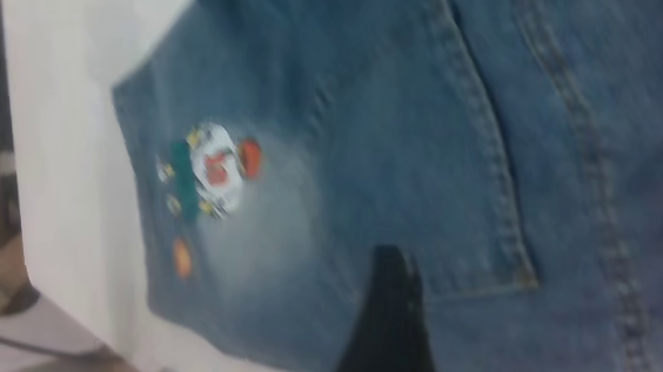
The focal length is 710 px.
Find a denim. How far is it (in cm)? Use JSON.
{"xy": [442, 19], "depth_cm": 27.2}
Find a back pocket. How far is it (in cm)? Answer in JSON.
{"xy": [413, 171], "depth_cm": 29.5}
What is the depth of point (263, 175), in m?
0.400
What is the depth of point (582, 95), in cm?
22.8
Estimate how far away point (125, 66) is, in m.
0.565
